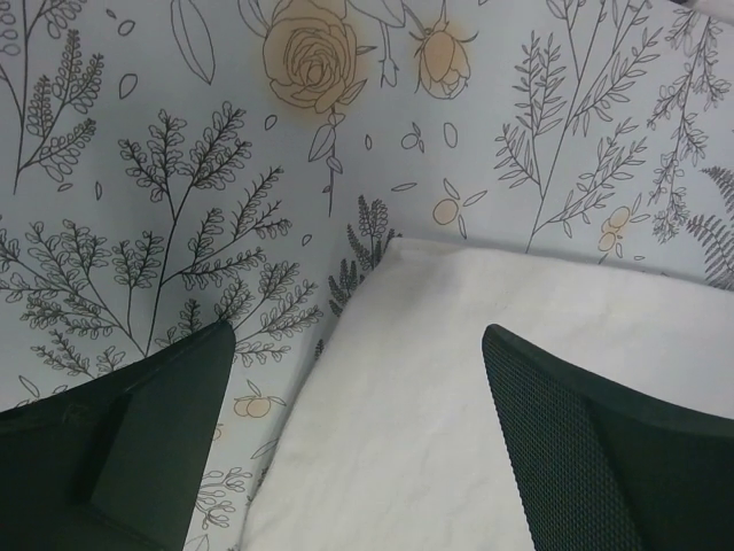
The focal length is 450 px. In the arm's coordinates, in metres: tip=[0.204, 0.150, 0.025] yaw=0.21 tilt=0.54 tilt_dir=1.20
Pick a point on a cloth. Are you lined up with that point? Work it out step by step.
Cloth: at (391, 462)
Where the gripper would land: (342, 315)
Gap right in the image ≈ 0.023 m
Gap up in the image ≈ -0.080 m
Image right, in the arm's axes = (cos(yaw), sin(yaw)) = (cos(0.21), sin(0.21)) = (0.978, 0.208)
Image up, in the arm's axes = (-sin(yaw), cos(yaw)) = (-0.208, 0.978)
Move = gap right × image right + gap up × image up = 0.023 × (0.978, 0.208) + (-0.080) × (-0.208, 0.978) = (0.039, -0.073) m
Target = tip + move = (0.204, 0.150) + (0.039, -0.073) = (0.243, 0.077) m
Length of the move = √(0.039² + (-0.073)²) = 0.083 m
Lined up (within 0.02 m)? 0.083 ≥ 0.02, so no
